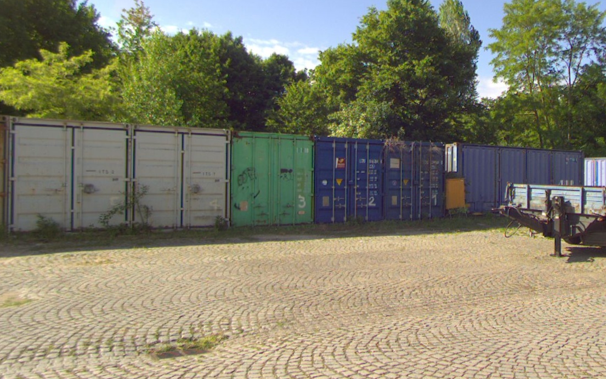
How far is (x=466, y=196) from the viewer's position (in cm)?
1898

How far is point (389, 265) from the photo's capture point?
8.81 m

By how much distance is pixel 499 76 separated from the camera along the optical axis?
41.2 metres

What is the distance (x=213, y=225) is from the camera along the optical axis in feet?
45.8

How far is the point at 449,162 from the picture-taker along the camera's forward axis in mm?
18870

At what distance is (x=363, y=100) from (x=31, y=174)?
25468 millimetres

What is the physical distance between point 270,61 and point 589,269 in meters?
59.9

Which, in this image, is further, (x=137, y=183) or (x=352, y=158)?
(x=352, y=158)

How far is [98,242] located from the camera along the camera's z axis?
11.3 m

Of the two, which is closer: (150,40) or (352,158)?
(352,158)

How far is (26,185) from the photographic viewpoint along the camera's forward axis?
12603 mm

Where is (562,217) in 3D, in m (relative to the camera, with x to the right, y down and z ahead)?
(5.37, 0.56, 10.64)

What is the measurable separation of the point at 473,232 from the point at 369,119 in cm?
2083

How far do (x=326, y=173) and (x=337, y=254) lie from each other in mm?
6146

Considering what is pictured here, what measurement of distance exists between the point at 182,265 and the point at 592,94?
41.8 meters

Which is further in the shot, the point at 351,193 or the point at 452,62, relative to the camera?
the point at 452,62

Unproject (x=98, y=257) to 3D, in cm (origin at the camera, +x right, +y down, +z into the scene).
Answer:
(-343, 111, 966)

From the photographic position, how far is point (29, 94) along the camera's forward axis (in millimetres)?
16849

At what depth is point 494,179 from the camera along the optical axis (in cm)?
1962

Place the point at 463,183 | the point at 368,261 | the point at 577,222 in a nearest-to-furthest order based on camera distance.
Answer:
the point at 368,261
the point at 577,222
the point at 463,183

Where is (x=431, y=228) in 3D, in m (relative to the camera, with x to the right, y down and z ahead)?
(3.50, 1.01, 14.33)

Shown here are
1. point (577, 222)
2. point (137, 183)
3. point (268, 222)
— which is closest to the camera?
point (577, 222)

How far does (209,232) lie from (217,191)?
1581 millimetres
